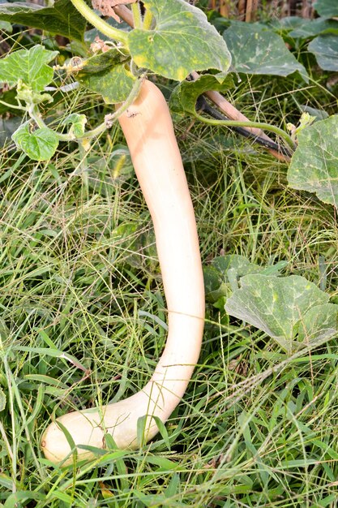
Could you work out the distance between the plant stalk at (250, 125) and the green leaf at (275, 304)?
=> roughly 0.32 m
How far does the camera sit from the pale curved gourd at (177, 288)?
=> roughly 1.47 m
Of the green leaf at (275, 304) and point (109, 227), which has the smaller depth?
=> the green leaf at (275, 304)
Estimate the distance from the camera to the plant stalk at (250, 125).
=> roughly 1.60 m
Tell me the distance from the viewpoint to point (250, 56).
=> roughly 1.91 m
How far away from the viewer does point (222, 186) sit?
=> roughly 1.83 m
